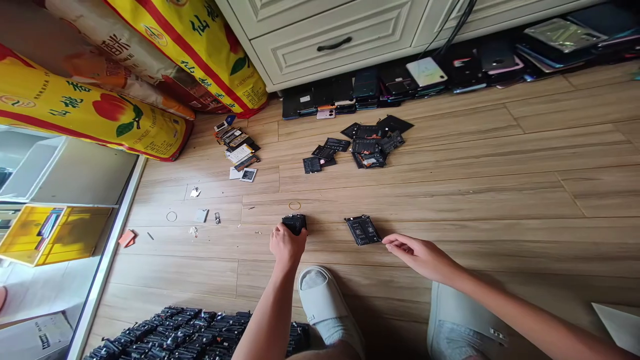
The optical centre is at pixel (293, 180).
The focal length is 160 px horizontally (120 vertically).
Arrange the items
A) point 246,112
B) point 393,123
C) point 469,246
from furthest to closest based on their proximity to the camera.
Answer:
1. point 246,112
2. point 393,123
3. point 469,246

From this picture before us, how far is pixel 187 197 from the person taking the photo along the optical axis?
29.06 inches

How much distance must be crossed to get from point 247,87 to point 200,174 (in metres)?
0.542

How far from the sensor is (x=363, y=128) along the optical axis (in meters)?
0.529

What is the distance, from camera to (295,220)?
491mm

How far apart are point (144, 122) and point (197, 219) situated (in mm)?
578

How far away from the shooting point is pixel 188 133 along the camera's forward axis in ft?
2.811

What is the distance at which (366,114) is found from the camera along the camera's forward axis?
593mm

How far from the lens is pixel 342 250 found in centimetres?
47.3

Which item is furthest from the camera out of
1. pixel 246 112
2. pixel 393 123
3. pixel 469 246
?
pixel 246 112

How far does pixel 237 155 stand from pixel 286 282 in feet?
1.987

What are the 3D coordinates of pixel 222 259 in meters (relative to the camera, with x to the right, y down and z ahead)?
(-0.265, 0.389, 0.578)

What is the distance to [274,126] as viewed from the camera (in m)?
0.711

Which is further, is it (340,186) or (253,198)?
(253,198)

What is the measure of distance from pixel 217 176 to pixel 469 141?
36.51 inches

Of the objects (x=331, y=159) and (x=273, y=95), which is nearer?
(x=331, y=159)

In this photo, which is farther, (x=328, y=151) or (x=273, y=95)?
(x=273, y=95)

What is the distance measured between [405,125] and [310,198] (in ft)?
1.528

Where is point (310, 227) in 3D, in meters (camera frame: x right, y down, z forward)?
(0.055, 0.209, 0.521)

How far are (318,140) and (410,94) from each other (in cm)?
35.6

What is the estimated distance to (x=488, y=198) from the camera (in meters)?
0.429

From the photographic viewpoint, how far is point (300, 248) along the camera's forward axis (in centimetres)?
40.8

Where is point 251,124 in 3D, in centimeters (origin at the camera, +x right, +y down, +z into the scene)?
(-20.6, -35.6, 75.6)
